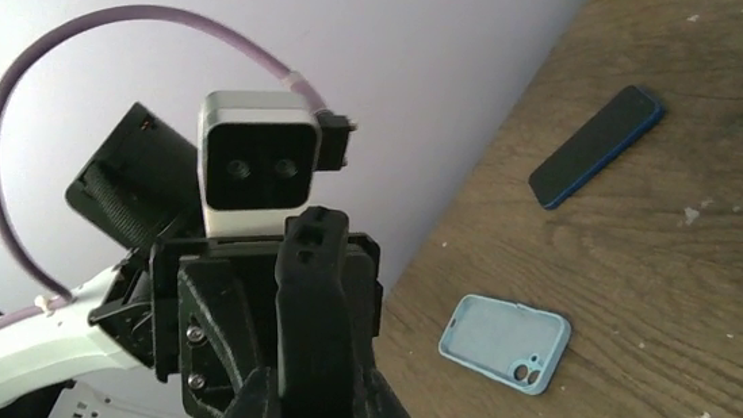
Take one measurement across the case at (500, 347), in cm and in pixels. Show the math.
True span ≈ 7.8 cm
Edges: (487, 377), (519, 305)
Span in pixels = √((519 - 487)² + (377 - 305)²) = 79 px
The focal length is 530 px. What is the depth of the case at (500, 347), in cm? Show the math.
Distance = focal length · true span / span in pixels = 530 · 7.8 / 79 = 52.3 cm
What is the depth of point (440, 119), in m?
0.805
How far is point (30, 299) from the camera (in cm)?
74.0
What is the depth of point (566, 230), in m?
0.535
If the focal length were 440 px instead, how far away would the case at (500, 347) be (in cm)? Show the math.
Distance = focal length · true span / span in pixels = 440 · 7.8 / 79 = 43.4 cm
